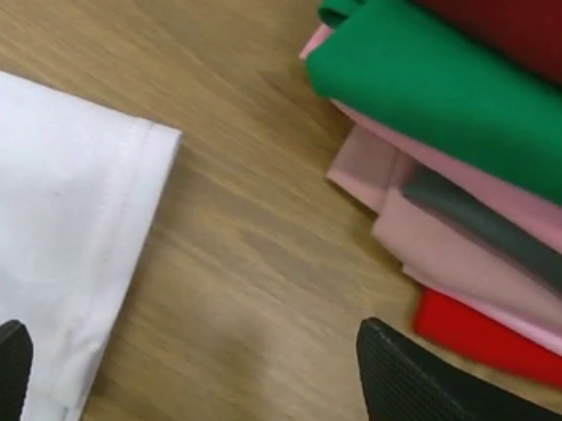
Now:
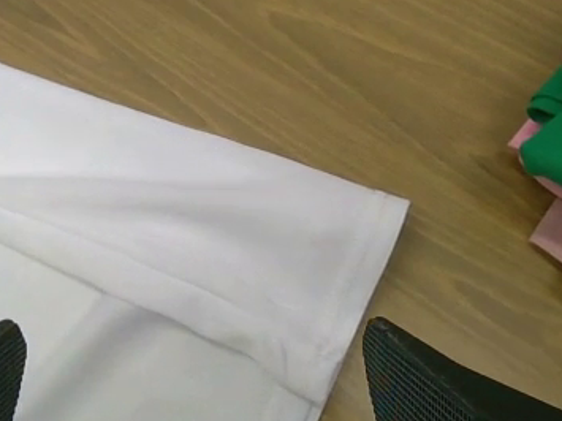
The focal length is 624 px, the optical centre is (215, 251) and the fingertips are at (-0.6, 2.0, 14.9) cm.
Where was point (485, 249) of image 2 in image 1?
[276, 189]
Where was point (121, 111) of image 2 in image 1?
out of view
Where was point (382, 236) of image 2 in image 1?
[146, 179]
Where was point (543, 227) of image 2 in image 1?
[341, 160]
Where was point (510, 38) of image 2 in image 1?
out of view
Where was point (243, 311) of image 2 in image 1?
out of view
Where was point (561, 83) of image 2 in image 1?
out of view
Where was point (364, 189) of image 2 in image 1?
[122, 117]
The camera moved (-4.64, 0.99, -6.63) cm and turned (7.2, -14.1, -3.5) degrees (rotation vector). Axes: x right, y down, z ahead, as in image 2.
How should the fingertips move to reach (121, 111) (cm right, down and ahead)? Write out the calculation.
Match in image 1: out of view, so can't triangulate
Estimated depth ≈ 33.4 cm
Right of the camera = (x - centre x) * depth / focal length = (121 - 215) * 33.4 / 624 = -5.0 cm
Down from the camera = (y - centre y) * depth / focal length = (111 - 251) * 33.4 / 624 = -7.5 cm
Offset = (right, down, depth) - fingertips = (-5.0, -7.5, 33.4) - (-0.6, 2.0, 14.9) = (-4.4, -9.5, 18.5) cm
Between the fingers? no
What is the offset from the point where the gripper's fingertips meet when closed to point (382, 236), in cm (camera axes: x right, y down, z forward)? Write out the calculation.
Match in image 1: (146, 179)
Lens distortion: small
Corrected for the turn = (146, 179) rotated by (-7.2, 14.1, 3.5) degrees = (303, 259)
Parallax in x = 303 - 382 = -79 px
Pixels from centre = 303 - 215 = 88 px
Depth = (focal length * move right - pixels from centre * move ahead) / parallax = (624 * (-4.64) - 88 * (-6.63)) / (-79) = (-2895.36 - (-583.44)) / (-79) = -2311.92 / (-79) = 29.3 cm
Right of the camera = (x - centre x) * depth / focal length = (382 - 215) * 29.3 / 624 = 7.8 cm
Down from the camera = (y - centre y) * depth / focal length = (236 - 251) * 29.3 / 624 = -0.7 cm
Offset = (right, down, depth) - fingertips = (7.8, -0.7, 29.3) - (-0.6, 2.0, 14.9) = (8.4, -2.7, 14.4) cm
Between the fingers? no
